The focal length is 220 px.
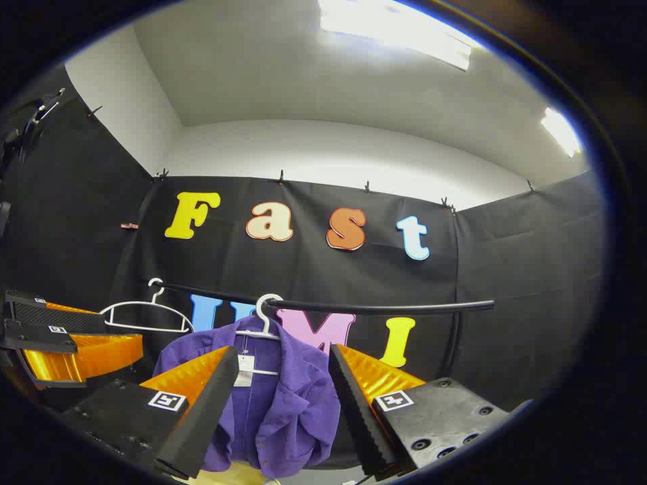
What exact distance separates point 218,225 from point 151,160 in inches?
49.54

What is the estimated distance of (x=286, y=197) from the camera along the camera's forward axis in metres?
1.09

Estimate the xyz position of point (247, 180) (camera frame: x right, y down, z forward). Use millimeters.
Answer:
(-406, -392, 1092)

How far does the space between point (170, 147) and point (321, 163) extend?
1511mm

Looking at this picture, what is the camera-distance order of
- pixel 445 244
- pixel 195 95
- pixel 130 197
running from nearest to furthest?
pixel 130 197 < pixel 445 244 < pixel 195 95

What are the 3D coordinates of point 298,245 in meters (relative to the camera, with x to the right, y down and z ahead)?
(-0.115, 0.016, 0.987)

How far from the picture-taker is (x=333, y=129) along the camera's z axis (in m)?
1.80

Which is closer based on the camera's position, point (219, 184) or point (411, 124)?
point (219, 184)

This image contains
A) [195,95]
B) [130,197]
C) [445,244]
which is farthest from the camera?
[195,95]

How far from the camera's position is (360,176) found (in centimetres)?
154.5

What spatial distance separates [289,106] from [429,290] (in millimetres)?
2075

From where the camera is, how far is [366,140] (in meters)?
1.77

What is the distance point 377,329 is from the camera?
879 mm

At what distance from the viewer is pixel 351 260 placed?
1.00m

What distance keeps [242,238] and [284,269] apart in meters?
0.26

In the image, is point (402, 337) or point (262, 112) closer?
point (402, 337)

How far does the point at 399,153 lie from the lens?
1.75 metres

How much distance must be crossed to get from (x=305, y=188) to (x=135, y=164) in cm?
102.6

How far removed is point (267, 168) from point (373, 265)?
1113mm

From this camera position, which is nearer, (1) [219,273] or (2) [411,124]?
(1) [219,273]

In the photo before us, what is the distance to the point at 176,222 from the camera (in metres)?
0.90

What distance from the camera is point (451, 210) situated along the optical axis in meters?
1.27

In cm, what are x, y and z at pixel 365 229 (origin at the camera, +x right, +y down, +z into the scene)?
(21.5, -7.5, 107.8)
